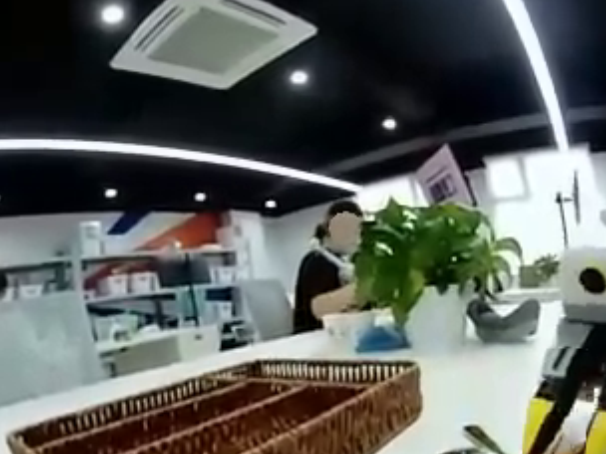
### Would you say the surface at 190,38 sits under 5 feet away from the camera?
No.

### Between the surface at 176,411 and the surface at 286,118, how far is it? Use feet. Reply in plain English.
They're about 12.4 feet apart.

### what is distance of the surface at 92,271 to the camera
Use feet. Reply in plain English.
Looks like 14.8 feet.

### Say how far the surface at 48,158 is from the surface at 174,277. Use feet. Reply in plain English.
Looks like 6.5 feet.

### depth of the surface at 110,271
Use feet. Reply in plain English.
It's roughly 15.2 feet from the lens.

